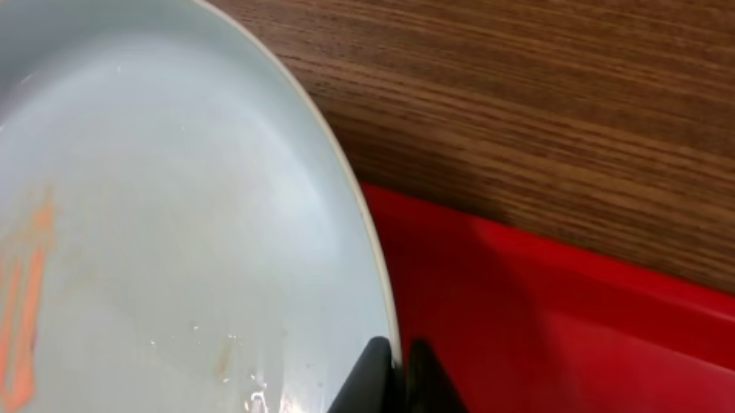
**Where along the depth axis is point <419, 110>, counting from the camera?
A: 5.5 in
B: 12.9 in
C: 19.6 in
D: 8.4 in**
A

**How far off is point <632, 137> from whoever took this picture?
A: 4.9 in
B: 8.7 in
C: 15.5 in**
A

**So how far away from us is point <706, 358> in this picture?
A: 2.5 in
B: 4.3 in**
B

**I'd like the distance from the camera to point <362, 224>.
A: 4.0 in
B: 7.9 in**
A

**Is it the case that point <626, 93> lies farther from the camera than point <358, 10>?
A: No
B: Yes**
A

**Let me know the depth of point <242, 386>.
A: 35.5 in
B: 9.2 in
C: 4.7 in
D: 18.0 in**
C

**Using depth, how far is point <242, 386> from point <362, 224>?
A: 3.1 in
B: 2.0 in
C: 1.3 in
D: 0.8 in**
B

